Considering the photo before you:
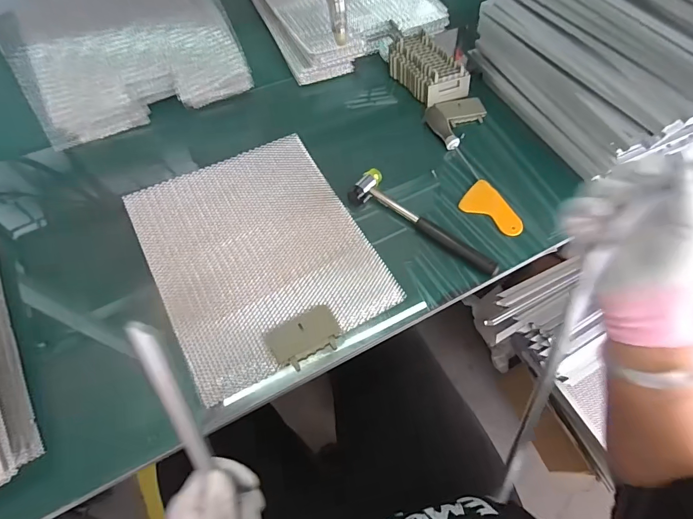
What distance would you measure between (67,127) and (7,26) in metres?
0.191

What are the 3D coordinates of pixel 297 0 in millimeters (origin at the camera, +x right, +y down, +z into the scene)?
(-87, -472, 727)

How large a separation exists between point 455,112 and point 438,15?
0.602 ft

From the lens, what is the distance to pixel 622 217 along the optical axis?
286 mm

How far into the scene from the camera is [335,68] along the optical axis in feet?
2.329

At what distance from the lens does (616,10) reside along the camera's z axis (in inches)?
18.78

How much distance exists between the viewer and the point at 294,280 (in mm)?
539

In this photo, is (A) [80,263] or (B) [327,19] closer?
(B) [327,19]

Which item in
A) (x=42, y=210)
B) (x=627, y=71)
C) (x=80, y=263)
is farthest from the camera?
(x=42, y=210)

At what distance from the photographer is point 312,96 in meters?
0.753

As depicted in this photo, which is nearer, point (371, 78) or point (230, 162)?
point (230, 162)

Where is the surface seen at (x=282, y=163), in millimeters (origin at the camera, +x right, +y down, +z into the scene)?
(-99, -150, 629)

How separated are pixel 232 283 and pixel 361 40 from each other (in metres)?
0.482

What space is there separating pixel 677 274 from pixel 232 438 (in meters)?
0.643

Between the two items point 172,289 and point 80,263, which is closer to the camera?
point 172,289

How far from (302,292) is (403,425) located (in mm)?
328

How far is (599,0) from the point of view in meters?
0.487

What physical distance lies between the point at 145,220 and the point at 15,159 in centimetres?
51.1

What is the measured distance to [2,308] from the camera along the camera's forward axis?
511mm

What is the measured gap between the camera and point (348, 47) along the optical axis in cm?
68.7

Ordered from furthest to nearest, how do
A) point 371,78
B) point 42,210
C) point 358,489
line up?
point 42,210 → point 371,78 → point 358,489

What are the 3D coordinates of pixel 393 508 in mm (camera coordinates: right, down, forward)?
(80, 415, 651)

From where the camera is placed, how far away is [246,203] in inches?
23.41
